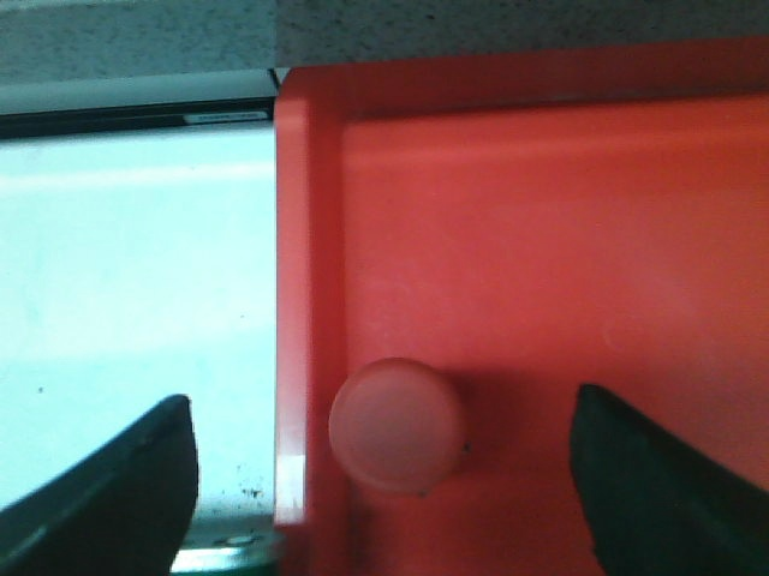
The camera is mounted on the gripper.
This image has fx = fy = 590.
How far ahead, along the approach direction, is the red tray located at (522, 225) from the gripper fingers? In inches, please. Round it.
Answer: 6 inches.
How much left-right adjustment before the fingers are lined up with the red tray? In inches, please. Round it.
Answer: Looks like 2 inches right.
